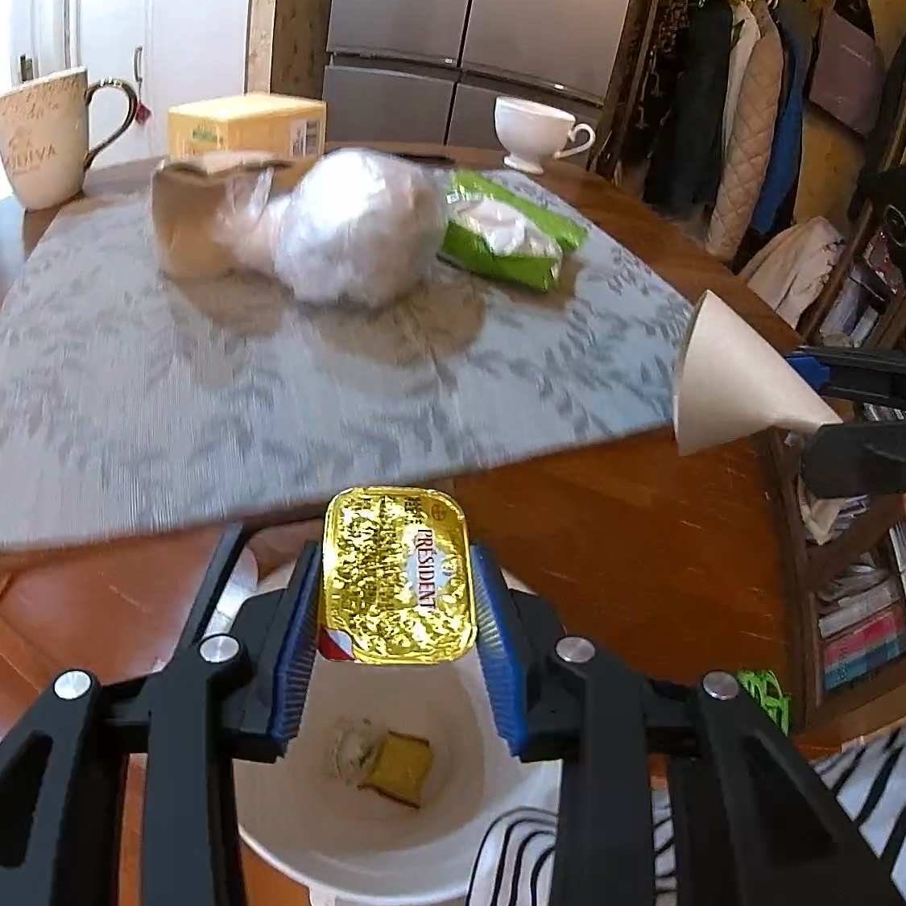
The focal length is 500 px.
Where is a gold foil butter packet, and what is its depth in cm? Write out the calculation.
Pixel: (395, 574)
Edge pixels: (320, 574), (473, 578)
Apparent size = √((473 − 320)² + (578 − 574)²) = 153 px
Actual size ≈ 3.3 cm
Depth = focal length × actual size / apparent size = 500 × 3.3 / 153 = 10.8 cm
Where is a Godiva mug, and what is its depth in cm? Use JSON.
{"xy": [42, 135], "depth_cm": 25.0}
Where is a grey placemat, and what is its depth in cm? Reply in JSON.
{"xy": [207, 406], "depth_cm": 17.2}
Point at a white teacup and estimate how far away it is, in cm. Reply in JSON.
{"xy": [532, 131], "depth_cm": 40.0}
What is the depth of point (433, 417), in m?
0.181
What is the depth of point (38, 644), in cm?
10.9
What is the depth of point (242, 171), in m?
0.191
